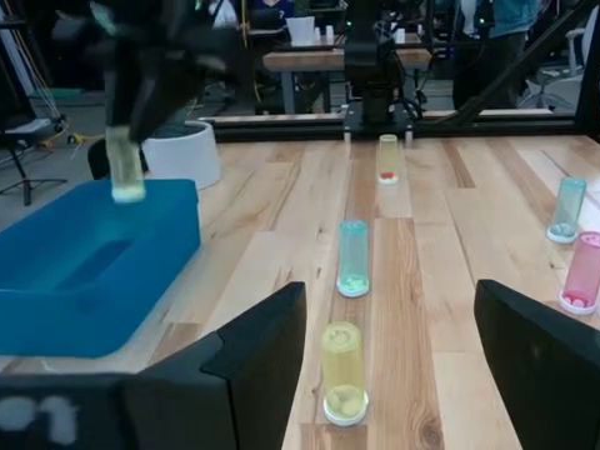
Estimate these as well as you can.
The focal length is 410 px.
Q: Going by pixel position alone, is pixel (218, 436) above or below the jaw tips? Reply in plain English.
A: Pixel (218, 436) appears below the jaw tips in the picture.
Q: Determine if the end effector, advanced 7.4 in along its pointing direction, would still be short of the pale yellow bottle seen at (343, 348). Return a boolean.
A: false
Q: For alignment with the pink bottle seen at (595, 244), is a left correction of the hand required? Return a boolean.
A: false
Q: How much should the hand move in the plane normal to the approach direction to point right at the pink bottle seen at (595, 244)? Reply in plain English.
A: The alignment correction needed for the pink bottle seen at (595, 244) in the tool frame is 16.4 cm right and 5.6 cm down.
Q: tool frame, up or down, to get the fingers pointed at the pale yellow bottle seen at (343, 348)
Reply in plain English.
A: For pointing at the pale yellow bottle seen at (343, 348), the required vertical shift in the end effector's frame is down.
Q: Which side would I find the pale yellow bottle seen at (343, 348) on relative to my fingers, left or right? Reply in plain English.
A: In this image, the pale yellow bottle seen at (343, 348) sits on the gripper's left.
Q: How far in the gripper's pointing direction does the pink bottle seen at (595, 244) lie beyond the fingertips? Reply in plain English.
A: Along the tool axis, the pink bottle seen at (595, 244) sits beyond the tool tip by 17.9 cm.
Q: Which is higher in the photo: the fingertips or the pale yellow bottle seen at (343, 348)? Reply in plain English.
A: In the photo, the fingertips appear higher than the pale yellow bottle seen at (343, 348).
